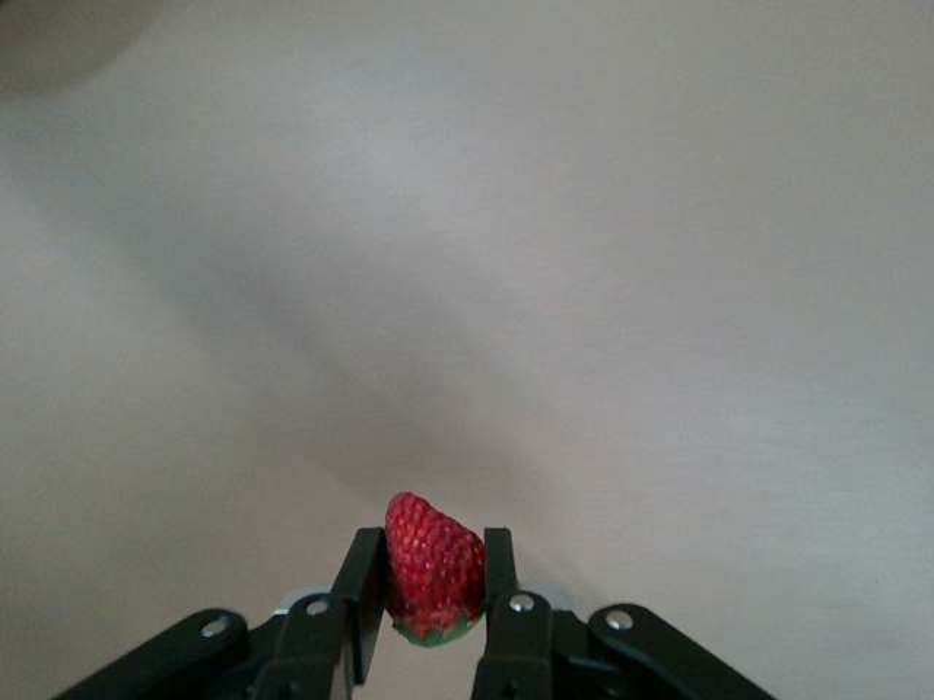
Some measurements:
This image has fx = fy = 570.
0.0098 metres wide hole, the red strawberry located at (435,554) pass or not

nope

